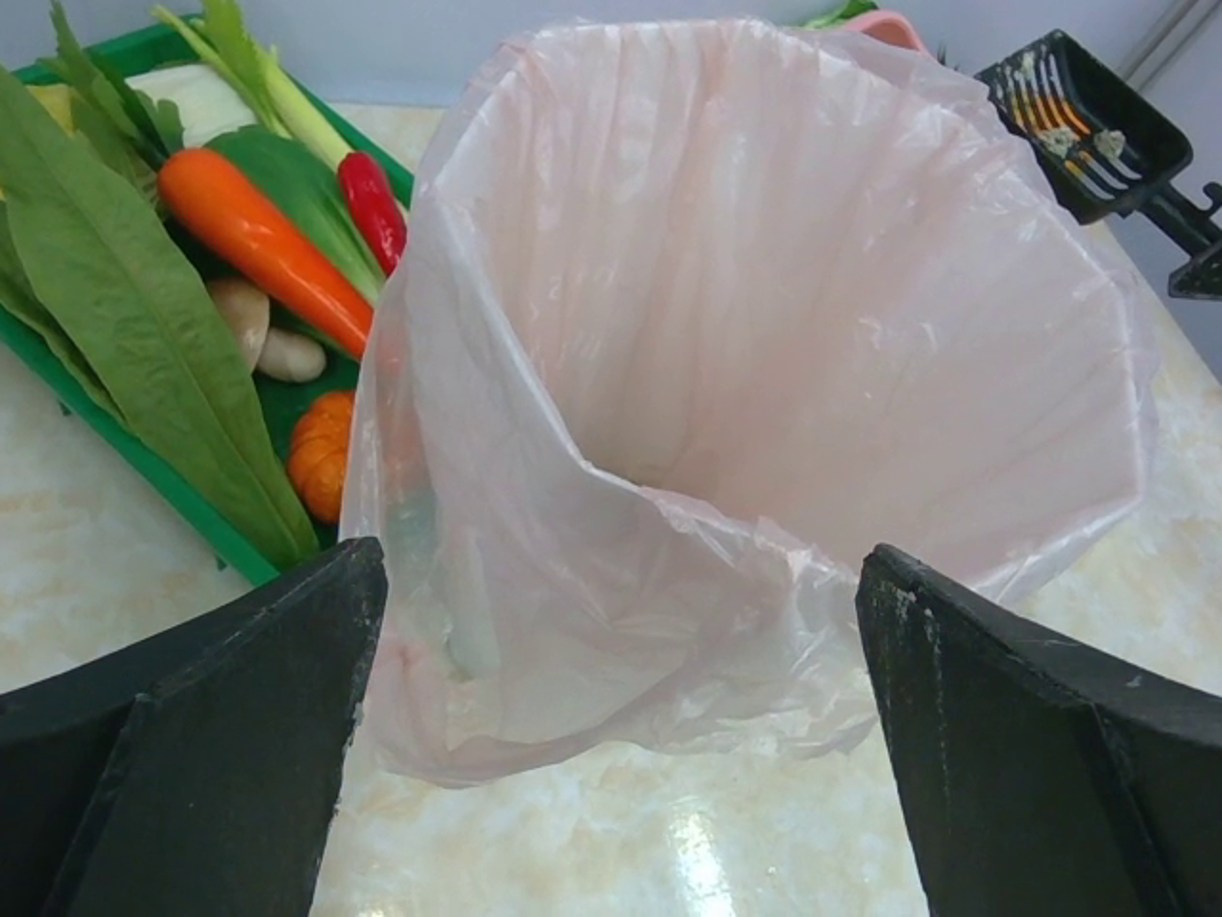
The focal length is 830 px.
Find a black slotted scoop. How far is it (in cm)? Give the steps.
Position in the image: (1114, 151)
Edge pixels: (1010, 57), (1204, 251)
Size in pixels = √((1204 − 1010)² + (251 − 57)²) = 274 px
Real size ≈ 15.7 cm
Distance from the camera = focal length × real size ÷ size in pixels = 830 × 15.7 ÷ 274 = 47.6 cm
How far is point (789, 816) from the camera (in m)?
0.445
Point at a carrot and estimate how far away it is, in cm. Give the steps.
Position in the image: (231, 218)
Edge pixels: (247, 275), (295, 227)
Size in pixels = √((295 − 247)² + (275 − 227)²) = 68 px
Real size ≈ 3.6 cm
Distance from the camera = focal length × real size ÷ size in pixels = 830 × 3.6 ÷ 68 = 43.9 cm
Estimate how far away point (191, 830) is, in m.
0.084
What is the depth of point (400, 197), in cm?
52.2
